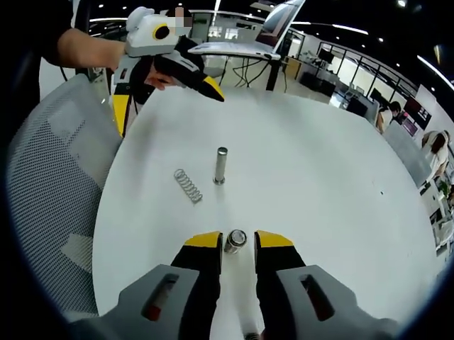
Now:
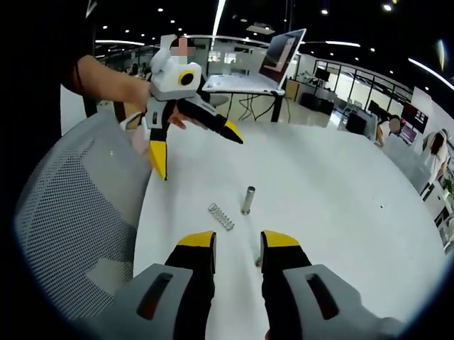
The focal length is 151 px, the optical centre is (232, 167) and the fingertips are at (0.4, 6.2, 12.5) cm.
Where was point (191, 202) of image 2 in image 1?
[159, 168]
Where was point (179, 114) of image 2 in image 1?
[157, 73]
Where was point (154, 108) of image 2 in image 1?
[125, 65]
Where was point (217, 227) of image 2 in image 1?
[182, 199]
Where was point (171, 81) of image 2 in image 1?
[144, 36]
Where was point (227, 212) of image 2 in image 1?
[195, 181]
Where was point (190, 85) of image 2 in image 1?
[166, 39]
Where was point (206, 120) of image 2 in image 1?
[184, 76]
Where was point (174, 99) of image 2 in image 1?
[149, 55]
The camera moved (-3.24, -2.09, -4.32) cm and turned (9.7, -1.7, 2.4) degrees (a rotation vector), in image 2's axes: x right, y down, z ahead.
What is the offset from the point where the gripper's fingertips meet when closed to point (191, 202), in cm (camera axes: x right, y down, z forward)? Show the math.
Match in image 1: (159, 168)
Lens distortion: too large to triangulate
Depth ≈ 25.6 cm
Right of the camera ≈ -7.3 cm
Down from the camera ≈ 6.2 cm
Offset = (right, down, depth) - fingertips = (-7.3, 6.2, 25.6) - (0.4, 6.2, 12.5) = (-7.7, 0.0, 13.1) cm
Would the fingertips close on that exact spot? no
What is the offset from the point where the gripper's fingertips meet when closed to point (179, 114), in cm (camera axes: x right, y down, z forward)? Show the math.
Match in image 1: (157, 73)
Lens distortion: too large to triangulate
Depth ≈ 26.1 cm
Right of the camera ≈ -10.2 cm
Down from the camera ≈ -10.2 cm
Offset = (right, down, depth) - fingertips = (-10.2, -10.2, 26.1) - (0.4, 6.2, 12.5) = (-10.6, -16.4, 13.6) cm
Would the fingertips close on that exact spot? no
